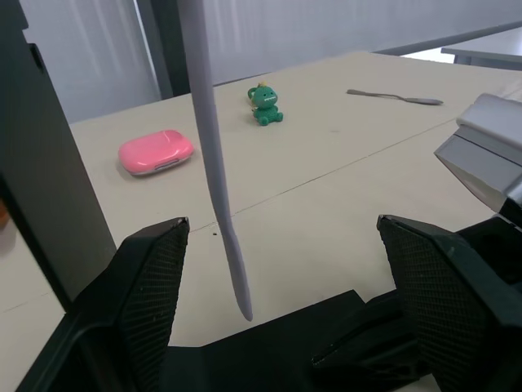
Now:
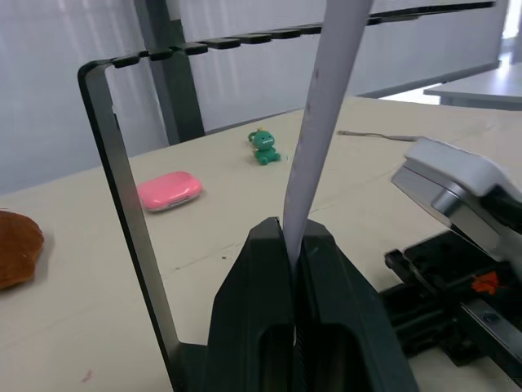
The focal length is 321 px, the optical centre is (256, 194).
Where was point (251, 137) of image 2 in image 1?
[251, 93]
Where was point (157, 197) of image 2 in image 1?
[142, 159]
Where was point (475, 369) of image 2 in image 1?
out of view
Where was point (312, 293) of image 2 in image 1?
on the gripper
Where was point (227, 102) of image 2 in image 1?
[227, 53]
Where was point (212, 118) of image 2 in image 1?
[209, 71]
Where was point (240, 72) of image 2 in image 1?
[241, 18]
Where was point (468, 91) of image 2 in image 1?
[491, 51]
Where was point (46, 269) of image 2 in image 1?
[14, 238]
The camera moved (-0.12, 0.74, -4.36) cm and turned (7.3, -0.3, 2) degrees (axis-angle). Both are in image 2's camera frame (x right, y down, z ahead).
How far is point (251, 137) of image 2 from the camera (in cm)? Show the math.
In image 1: (251, 93)
Lens distortion: small
With the camera's turn undone = (251, 93) rotated by (-7.3, 0.3, -2) degrees = (250, 137)
Shift in x = 250 - 251 = -1 px, too small to triangulate
Depth ≈ 59.1 cm
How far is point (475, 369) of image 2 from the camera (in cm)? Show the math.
In image 1: out of view, so can't triangulate
Depth ≈ 16.8 cm
